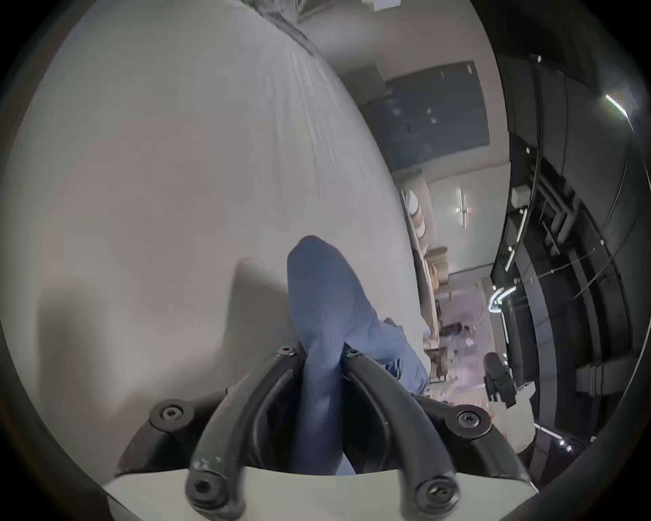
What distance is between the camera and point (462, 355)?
4.932 metres

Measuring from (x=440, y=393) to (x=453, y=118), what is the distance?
13.315 feet

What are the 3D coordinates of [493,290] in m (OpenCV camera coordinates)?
(5.690, 1.027, 4.904)

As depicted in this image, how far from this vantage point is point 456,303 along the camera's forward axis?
19.026 ft

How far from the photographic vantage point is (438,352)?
18.335 ft

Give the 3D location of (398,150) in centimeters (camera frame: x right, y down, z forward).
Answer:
(113.7, -173.2, 259.0)

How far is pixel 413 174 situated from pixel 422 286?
6.374 ft

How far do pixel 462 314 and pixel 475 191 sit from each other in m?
4.559

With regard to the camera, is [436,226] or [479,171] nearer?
[479,171]

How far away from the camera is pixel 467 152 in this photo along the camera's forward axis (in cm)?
229.2

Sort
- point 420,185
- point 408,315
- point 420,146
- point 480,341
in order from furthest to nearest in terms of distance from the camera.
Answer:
point 480,341 > point 420,185 > point 420,146 > point 408,315

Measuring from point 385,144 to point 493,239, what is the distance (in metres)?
3.896

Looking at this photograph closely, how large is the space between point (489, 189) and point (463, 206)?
68.3 centimetres

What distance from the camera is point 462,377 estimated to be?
4622mm

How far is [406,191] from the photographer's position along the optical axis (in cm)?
291.5

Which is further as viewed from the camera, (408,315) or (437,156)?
(437,156)

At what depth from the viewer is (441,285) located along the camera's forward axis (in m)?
5.806

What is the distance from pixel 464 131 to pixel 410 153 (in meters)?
1.004

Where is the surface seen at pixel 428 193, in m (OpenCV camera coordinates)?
(1.828, -1.195, 3.009)

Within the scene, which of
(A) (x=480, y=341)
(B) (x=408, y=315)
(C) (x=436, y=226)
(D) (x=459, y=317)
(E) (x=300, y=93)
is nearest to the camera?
(E) (x=300, y=93)

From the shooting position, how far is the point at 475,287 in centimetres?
548.6

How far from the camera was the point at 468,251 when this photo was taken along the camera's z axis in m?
4.264

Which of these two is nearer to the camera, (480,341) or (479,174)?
(479,174)
